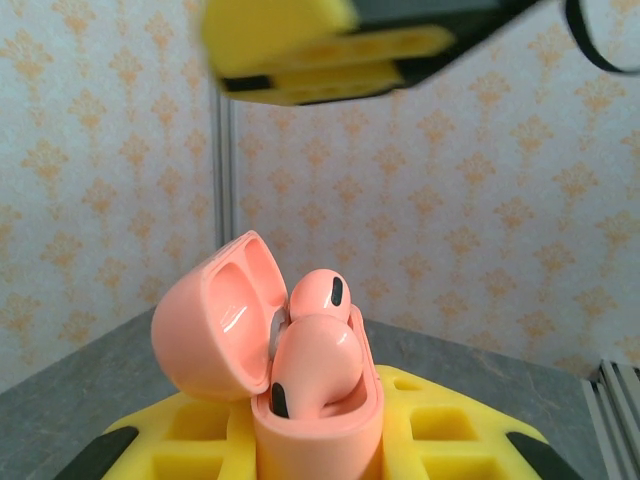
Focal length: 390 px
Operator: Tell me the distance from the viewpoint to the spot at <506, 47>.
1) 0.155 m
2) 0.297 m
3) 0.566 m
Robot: 3)
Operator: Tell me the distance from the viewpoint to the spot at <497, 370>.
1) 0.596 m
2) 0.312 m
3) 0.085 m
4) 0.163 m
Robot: 1)
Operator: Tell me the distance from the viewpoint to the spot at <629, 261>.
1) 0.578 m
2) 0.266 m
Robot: 1)
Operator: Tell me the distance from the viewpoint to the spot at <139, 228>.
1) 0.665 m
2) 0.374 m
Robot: 1)
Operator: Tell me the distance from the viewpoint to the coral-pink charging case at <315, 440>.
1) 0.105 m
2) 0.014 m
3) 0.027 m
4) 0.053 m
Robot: 4)
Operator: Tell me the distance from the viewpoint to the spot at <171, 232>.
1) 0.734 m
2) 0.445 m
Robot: 1)
